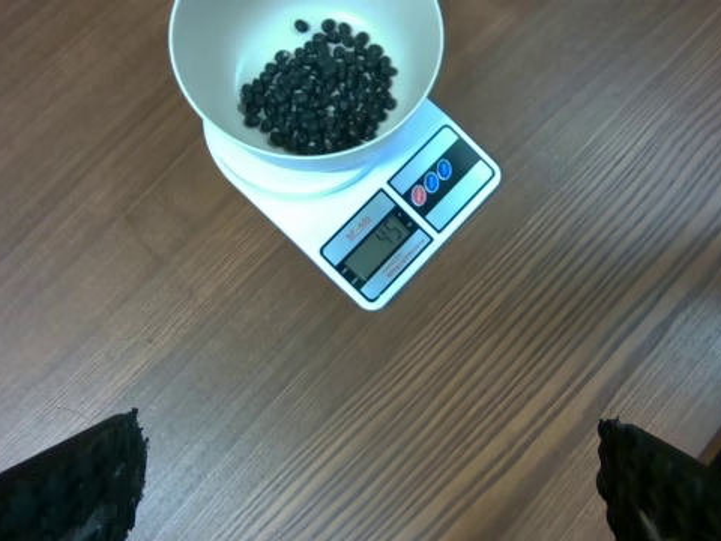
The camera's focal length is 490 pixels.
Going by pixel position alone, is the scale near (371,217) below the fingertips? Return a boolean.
False
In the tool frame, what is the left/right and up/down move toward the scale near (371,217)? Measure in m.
0.007 to the left, then 0.051 down
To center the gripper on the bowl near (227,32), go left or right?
left
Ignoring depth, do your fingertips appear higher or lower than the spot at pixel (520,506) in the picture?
Higher
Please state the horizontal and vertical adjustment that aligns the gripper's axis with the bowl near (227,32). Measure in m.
0.107 to the left, then 0.073 up
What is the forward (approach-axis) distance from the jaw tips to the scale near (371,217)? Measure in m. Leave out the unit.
0.271
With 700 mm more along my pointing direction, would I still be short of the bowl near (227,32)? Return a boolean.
False
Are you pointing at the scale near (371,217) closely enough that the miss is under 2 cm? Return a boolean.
False
